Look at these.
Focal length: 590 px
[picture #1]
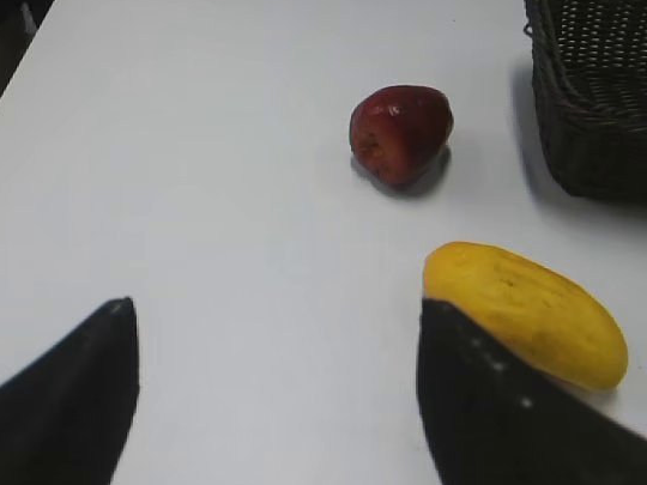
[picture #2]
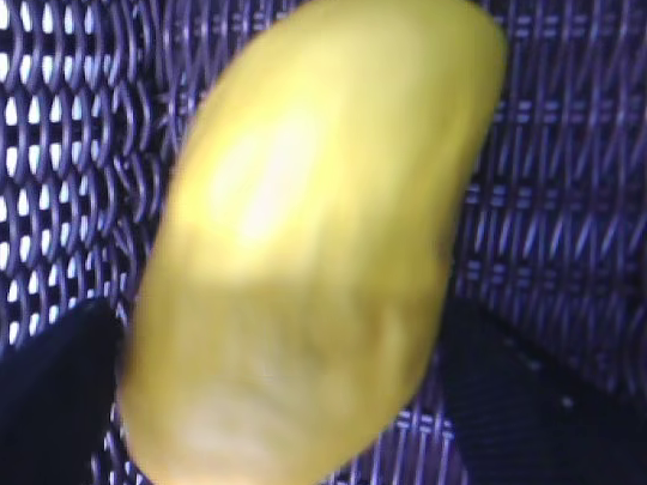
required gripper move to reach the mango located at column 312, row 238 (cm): 0.6 to the right, 2.8 up and 0.8 back
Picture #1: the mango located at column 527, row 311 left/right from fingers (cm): 14.5 to the right
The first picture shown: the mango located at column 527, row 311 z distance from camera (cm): 33.7
